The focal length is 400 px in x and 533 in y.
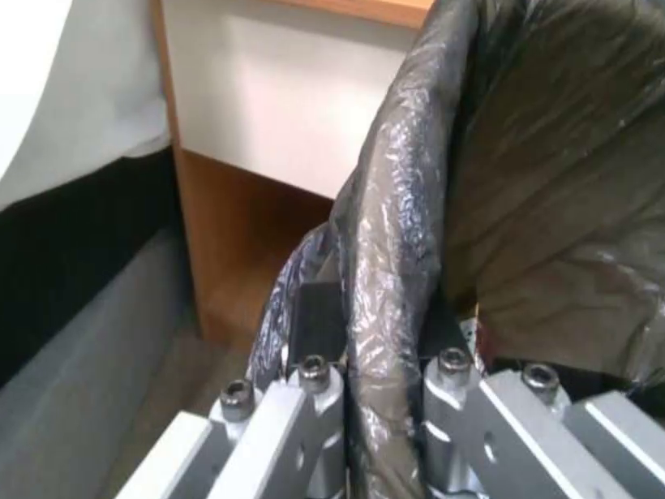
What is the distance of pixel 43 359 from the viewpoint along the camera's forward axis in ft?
1.326

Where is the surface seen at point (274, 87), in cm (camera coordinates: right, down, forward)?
(-5.9, -12.4, 40.6)

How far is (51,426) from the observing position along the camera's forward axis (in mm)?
422

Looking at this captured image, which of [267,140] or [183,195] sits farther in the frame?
[183,195]

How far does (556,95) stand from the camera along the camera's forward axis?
0.183m

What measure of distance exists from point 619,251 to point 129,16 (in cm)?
46.2

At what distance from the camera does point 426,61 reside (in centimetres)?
13.6

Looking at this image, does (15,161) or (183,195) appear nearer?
(15,161)

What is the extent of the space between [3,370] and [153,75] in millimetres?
277

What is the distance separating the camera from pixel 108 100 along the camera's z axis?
0.418m

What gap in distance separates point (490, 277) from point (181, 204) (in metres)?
0.467

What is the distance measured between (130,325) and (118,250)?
82mm

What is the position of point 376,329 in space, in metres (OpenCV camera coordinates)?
(0.011, 0.016, 0.104)

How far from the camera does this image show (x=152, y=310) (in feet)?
1.812

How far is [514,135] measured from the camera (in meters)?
0.193

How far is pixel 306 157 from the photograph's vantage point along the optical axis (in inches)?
17.02

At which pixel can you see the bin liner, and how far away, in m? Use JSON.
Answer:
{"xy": [394, 289], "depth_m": 0.106}
